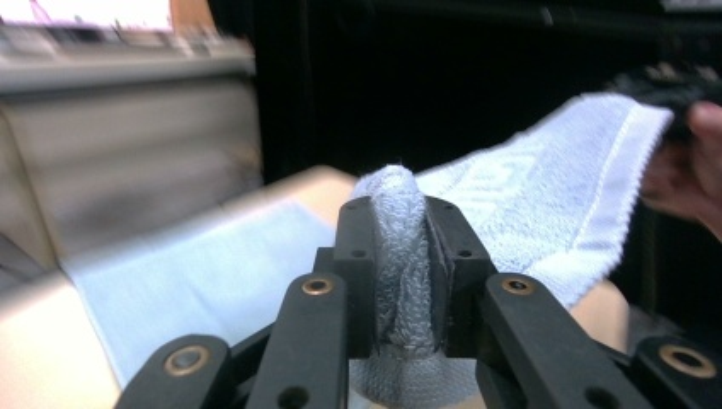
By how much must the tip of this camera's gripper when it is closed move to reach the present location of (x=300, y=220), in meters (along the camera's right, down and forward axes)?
(-0.109, 0.022, 0.508)

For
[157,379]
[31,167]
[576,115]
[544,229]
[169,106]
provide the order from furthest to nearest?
[169,106] > [31,167] > [576,115] > [544,229] > [157,379]

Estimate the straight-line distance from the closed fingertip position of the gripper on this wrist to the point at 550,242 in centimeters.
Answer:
7.2

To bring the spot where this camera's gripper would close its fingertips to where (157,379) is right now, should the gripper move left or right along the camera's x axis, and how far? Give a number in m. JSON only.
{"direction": "left", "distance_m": 0.040}

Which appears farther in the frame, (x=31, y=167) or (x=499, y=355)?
(x=31, y=167)

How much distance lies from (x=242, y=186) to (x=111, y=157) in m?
0.723

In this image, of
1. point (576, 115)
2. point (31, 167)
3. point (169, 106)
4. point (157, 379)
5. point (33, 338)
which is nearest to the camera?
point (157, 379)

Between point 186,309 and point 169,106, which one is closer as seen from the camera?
point 186,309

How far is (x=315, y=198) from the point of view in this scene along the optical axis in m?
0.693

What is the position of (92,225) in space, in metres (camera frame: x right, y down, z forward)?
(-1.144, 0.094, 1.570)

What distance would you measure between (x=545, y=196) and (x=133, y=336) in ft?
1.362

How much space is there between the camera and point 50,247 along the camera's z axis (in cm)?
137.4

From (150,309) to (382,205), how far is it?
41.6 cm

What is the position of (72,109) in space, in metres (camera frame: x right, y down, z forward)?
(-1.005, -0.329, 1.279)

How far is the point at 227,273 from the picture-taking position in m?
0.487

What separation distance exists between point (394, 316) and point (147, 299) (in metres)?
0.435

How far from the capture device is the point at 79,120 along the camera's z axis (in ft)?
4.287

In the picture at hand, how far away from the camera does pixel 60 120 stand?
1262mm

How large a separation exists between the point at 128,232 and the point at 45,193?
34.9 centimetres

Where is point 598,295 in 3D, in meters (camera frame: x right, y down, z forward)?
(0.354, 0.136, 0.541)

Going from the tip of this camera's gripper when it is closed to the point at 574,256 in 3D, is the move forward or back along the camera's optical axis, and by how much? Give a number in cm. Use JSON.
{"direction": "forward", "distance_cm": 2.6}

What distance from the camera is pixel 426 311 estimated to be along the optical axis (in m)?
0.090

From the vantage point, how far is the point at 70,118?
1284mm

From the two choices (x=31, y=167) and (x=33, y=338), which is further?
(x=31, y=167)

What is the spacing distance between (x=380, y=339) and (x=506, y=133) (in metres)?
1.277

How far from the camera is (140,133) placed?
150.5cm

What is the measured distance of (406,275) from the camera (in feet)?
0.304
